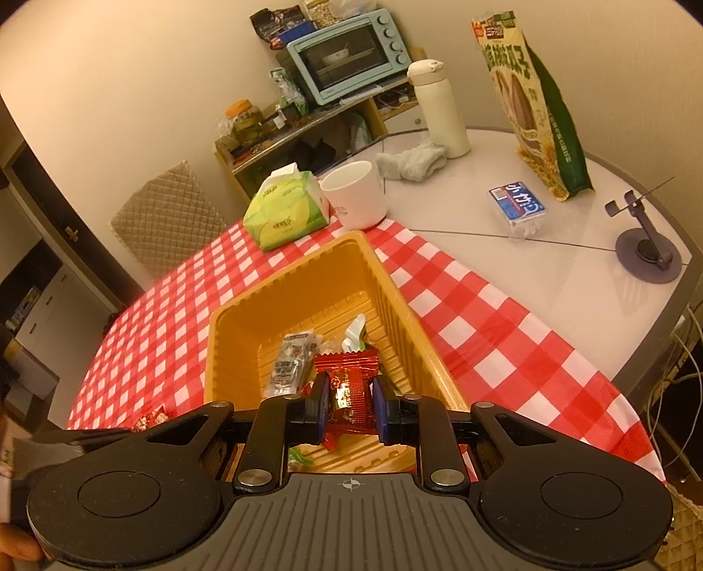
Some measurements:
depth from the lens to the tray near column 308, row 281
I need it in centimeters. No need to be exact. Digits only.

39

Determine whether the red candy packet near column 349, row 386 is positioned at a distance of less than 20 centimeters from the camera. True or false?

true

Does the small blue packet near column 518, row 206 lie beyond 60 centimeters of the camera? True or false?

false

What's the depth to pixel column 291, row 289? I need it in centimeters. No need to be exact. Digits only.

39

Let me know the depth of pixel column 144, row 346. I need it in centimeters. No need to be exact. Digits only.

57

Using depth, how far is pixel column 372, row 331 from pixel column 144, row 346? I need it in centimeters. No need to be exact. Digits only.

50

